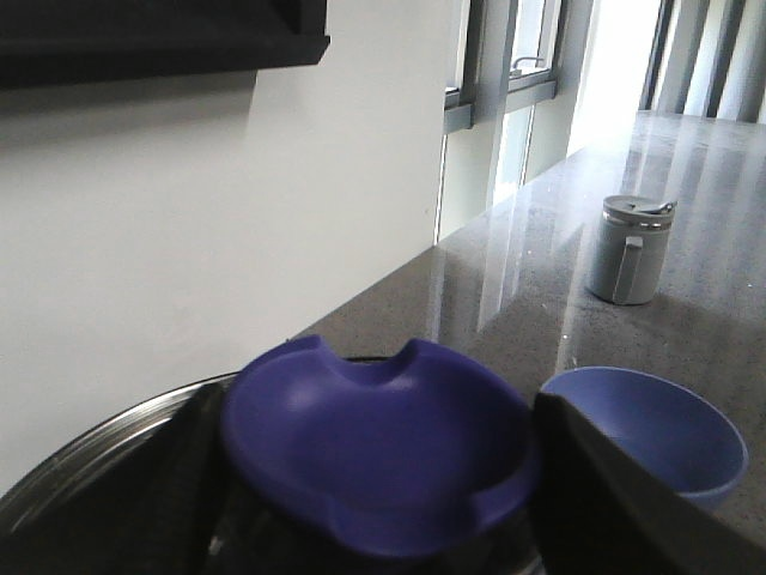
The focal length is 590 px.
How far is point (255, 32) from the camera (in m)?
0.403
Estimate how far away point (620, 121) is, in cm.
192.2
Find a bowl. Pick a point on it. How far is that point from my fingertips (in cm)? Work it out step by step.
Where the fingertips would meet: at (381, 431), depth ≈ 11.6 cm
Bowl: at (405, 454), depth ≈ 10.2 cm
Ahead = object depth − fingertip depth = 10.2 − 11.6 = -1.4 cm
Right of the fingertips ≈ 0.4 cm
Down from the fingertips ≈ 0.0 cm
Total distance = √(ahead² + right² + down²) = √((-1.4)² + 0.4² + 0.0²) = 1.5 cm
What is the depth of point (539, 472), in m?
0.097
